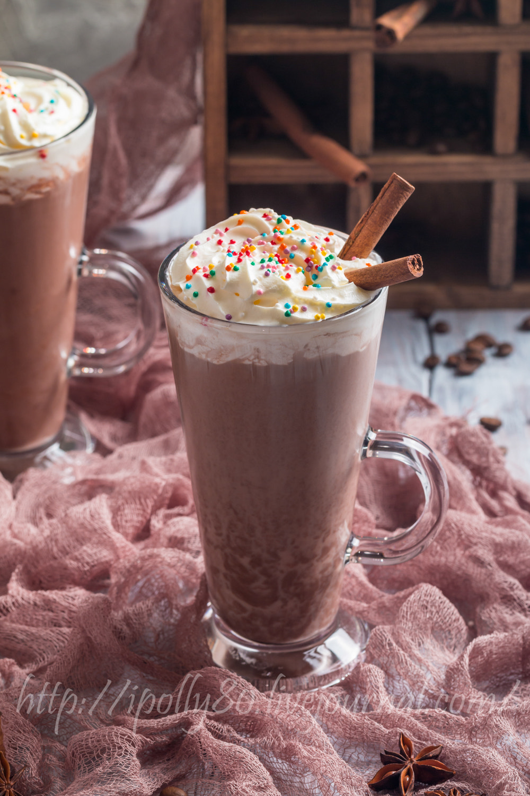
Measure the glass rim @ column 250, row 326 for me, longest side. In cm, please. 7.1 cm
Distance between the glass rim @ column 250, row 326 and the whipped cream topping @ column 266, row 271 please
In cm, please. 2.2 cm
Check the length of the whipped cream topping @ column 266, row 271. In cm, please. 6.5 cm
